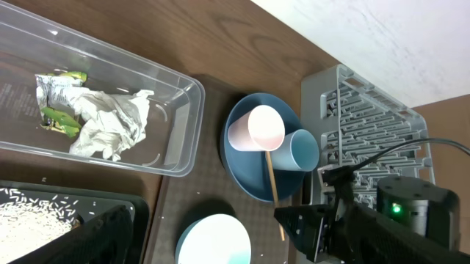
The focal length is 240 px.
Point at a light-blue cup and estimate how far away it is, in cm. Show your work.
Position in the image: (296, 156)
Opposite edges: (294, 131), (294, 170)
Size in the image = 170 - 131 = 39 px
True size ≈ 7.0 cm
Depth = focal length × true size / size in the image = 240 × 7.0 / 39 = 43.1 cm
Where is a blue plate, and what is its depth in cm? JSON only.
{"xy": [245, 165], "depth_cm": 45.8}
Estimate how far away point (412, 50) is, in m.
0.643
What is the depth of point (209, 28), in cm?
47.6
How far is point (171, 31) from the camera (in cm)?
42.8
